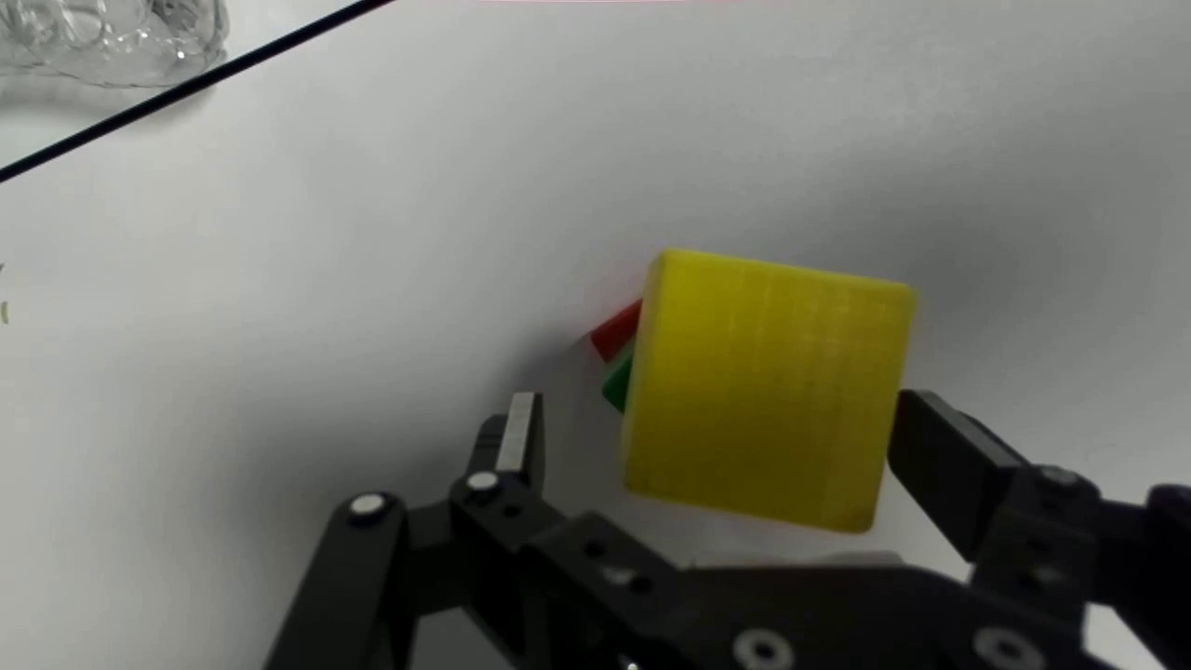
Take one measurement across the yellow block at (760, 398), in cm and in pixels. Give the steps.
Actual size ≈ 5.5 cm
Opposite edges: (740, 514), (785, 265)
Size in pixels = sqrt((785 - 740)^2 + (514 - 265)^2) = 253 px
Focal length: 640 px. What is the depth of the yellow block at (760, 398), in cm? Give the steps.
Depth = focal length * actual size / size in pixels = 640 * 5.5 / 253 = 13.9 cm
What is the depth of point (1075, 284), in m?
0.261
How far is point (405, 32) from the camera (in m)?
0.271
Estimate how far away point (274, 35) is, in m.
0.275
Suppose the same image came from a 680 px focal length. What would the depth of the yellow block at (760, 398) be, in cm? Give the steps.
Depth = focal length * actual size / size in pixels = 680 * 5.5 / 253 = 14.8 cm
